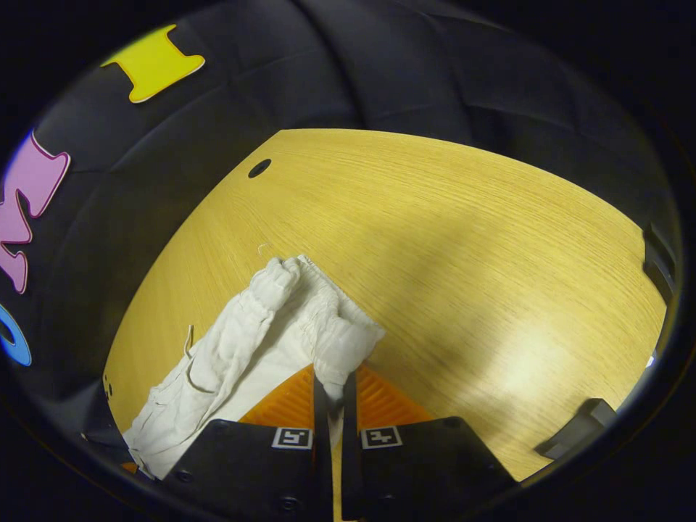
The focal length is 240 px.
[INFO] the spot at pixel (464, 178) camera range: 20 centimeters
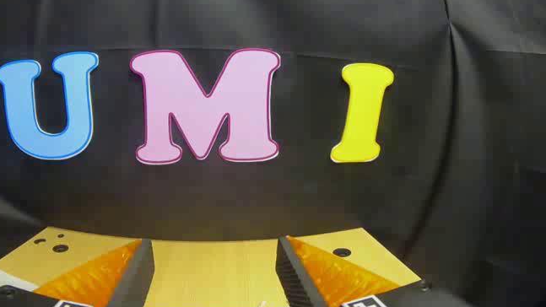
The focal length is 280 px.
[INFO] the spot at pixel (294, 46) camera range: 56 centimeters
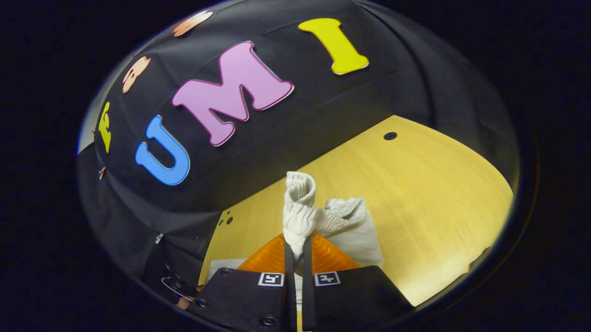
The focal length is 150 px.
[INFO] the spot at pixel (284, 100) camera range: 43 centimeters
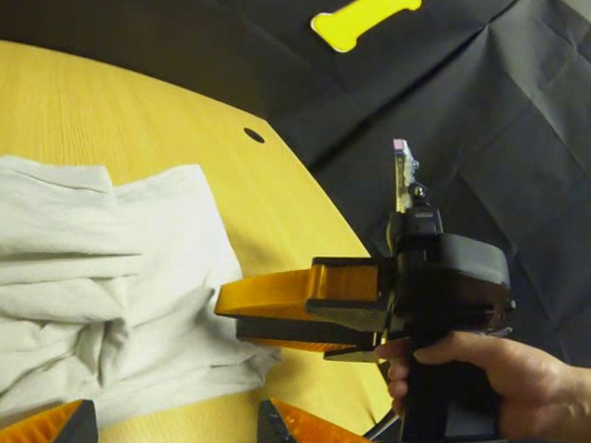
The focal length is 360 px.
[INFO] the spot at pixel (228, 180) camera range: 50 centimeters
